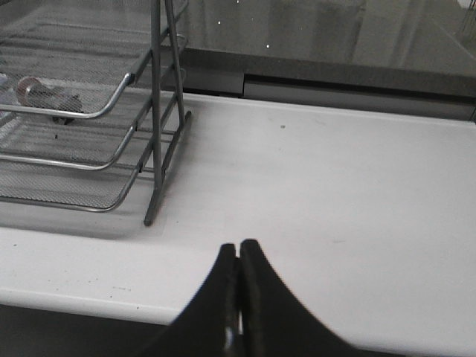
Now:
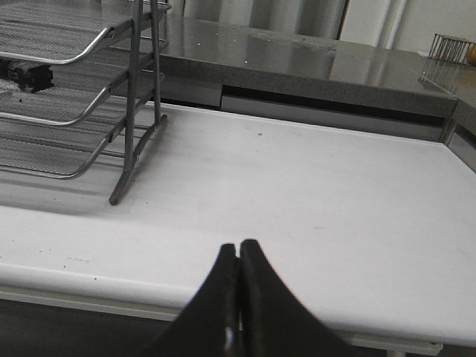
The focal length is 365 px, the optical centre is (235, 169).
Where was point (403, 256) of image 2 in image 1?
[419, 270]
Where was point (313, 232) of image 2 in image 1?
[333, 246]
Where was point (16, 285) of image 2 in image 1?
[73, 314]
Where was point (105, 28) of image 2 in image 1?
[127, 73]
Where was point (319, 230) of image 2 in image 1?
[339, 244]
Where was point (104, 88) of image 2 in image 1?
[131, 128]
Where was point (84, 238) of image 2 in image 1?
[125, 265]
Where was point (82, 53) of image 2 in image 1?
[106, 104]
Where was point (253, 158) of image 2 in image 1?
[276, 158]
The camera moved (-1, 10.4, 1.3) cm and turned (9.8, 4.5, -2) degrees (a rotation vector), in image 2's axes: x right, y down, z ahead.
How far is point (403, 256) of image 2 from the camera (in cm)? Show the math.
Match in image 1: (419, 270)
Lens distortion: small
Without the rotation = (419, 270) rotated by (-9.8, -4.5, 2) degrees = (390, 342)
Shift in y = 342 - 256 = 86 px
Pixels from centre = 342 - 169 = 173 px
Depth = (focal length × move down - pixels from centre × move ahead) / shift = (365 × 10.4 - 173 × 1.3) / 86 = (3796 - 224.9) / 86 = 3571.1 / 86 = 41.5 cm
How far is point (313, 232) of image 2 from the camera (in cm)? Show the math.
Match in image 1: (333, 246)
Lens distortion: small
Without the rotation = (333, 246) rotated by (-9.8, -4.5, 2) degrees = (303, 315)
Shift in y = 315 - 232 = 83 px
Pixels from centre = 315 - 169 = 146 px
Depth = (focal length × move down - pixels from centre × move ahead) / shift = (365 × 10.4 - 146 × 1.3) / 83 = (3796 - 189.8) / 83 = 3606.2 / 83 = 43.4 cm
